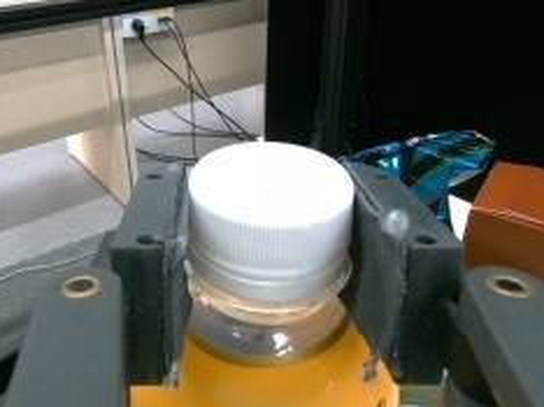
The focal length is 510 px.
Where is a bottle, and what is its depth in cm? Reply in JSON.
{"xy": [287, 382], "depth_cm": 8.0}
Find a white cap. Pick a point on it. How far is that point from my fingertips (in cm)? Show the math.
Where the fingertips would meet: pixel (265, 201), depth ≈ 11.4 cm
White cap: pixel (268, 187), depth ≈ 8.7 cm
Ahead = object depth - fingertip depth = 8.7 - 11.4 = -2.7 cm
Right of the fingertips ≈ -0.2 cm
Down from the fingertips ≈ -0.4 cm
Straight-line distance = √(ahead² + right² + down²) = √((-2.7)² + (-0.2)² + (-0.4)²) = 2.7 cm
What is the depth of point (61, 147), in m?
2.134
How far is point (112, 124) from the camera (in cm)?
159.2
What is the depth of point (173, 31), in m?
1.514
